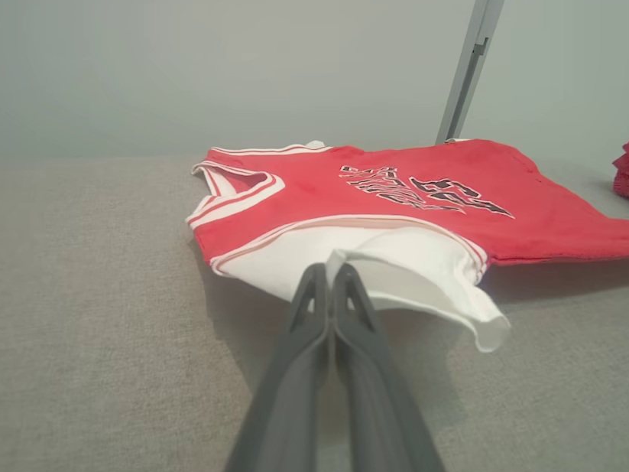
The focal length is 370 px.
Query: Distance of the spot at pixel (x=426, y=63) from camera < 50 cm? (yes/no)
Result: No.
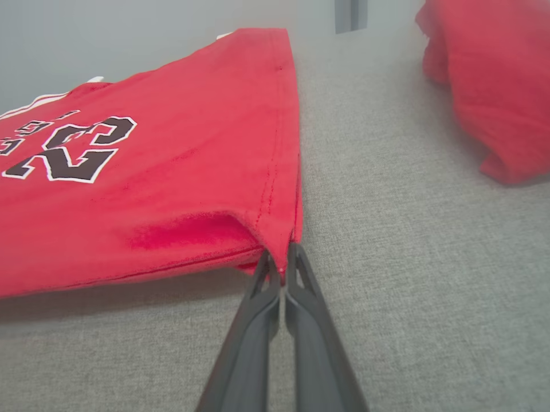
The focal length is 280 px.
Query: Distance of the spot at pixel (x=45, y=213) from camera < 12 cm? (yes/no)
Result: No.
